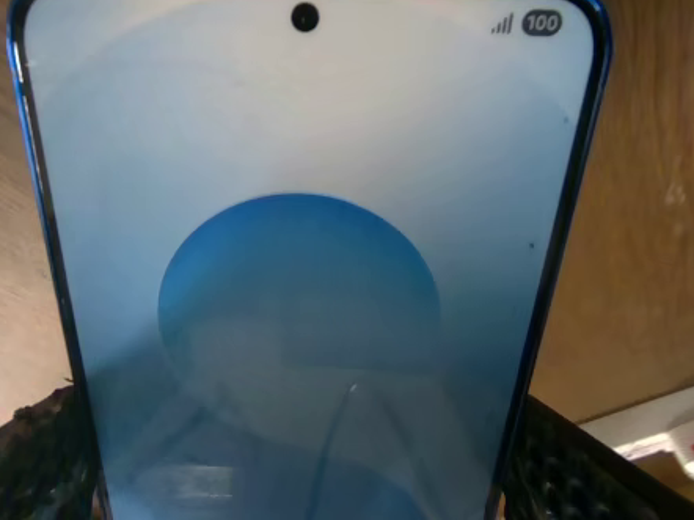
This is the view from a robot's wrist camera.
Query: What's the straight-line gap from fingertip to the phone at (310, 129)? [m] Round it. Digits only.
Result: 0.06
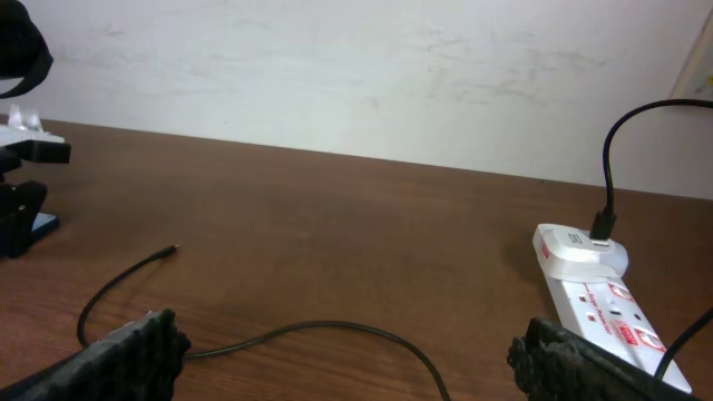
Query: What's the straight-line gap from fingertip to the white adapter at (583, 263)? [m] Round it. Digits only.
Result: 0.31
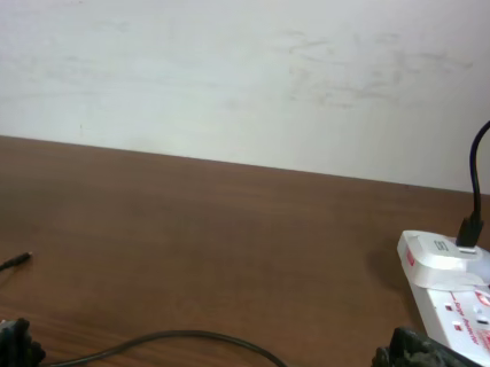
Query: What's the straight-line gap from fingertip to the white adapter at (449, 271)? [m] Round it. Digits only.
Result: 0.31
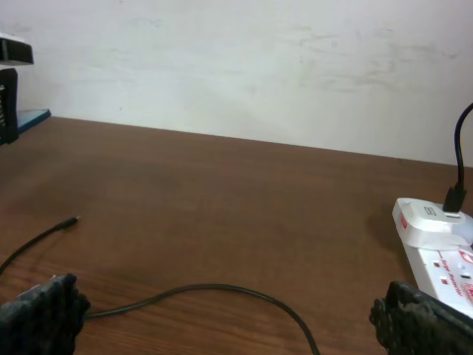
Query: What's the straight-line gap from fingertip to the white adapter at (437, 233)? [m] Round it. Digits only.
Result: 0.31
